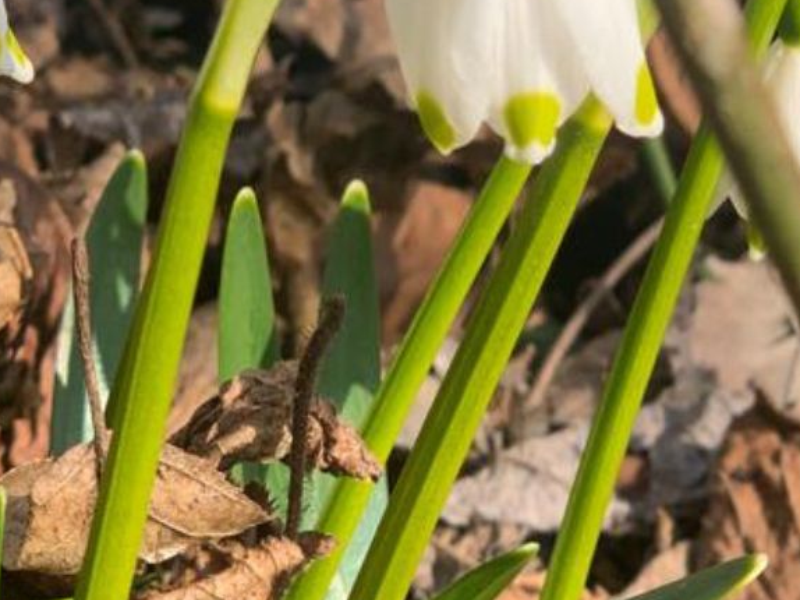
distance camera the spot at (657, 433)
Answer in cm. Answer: 42.2 cm
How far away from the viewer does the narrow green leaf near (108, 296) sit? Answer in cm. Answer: 33.7 cm
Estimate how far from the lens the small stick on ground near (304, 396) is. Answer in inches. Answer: 10.9 in
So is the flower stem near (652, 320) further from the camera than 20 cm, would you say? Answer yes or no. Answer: yes
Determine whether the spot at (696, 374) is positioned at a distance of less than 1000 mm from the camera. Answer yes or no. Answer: yes
